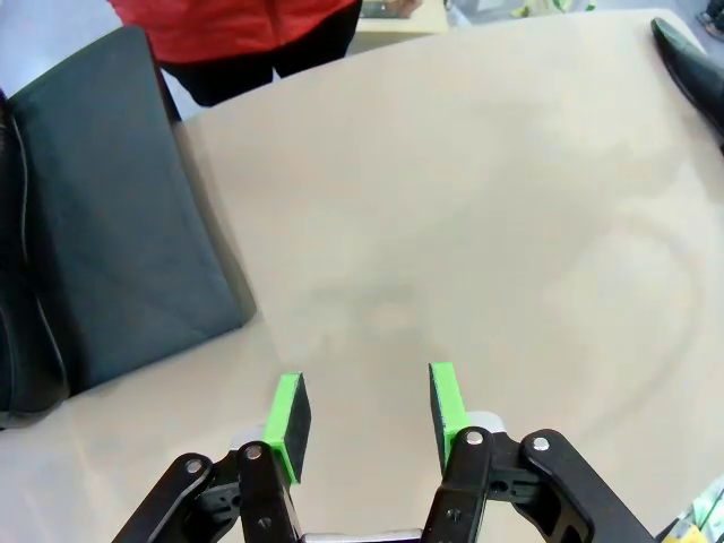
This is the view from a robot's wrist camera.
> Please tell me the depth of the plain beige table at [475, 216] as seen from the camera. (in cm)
34.7 cm
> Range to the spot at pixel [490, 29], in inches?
15.1 in
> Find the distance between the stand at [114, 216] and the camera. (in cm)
25.0 cm
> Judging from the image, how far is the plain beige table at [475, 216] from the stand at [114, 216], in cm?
28.9 cm
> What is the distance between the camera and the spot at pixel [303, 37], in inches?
20.9 in
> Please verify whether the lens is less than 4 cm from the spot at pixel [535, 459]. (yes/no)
no
